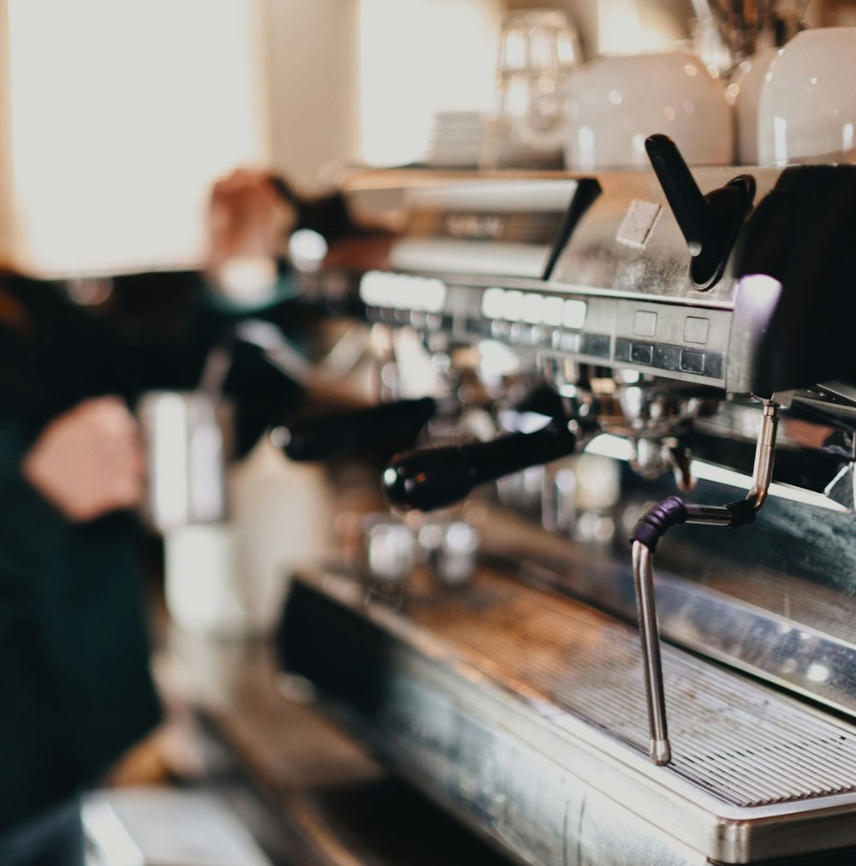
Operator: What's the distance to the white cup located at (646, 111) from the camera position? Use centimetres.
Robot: 119.9
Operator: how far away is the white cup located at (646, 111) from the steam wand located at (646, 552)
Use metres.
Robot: 0.301
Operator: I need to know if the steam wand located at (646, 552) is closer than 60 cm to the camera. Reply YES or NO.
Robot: NO
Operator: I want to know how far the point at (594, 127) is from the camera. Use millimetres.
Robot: 1234
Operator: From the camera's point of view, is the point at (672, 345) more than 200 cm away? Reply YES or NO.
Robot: NO
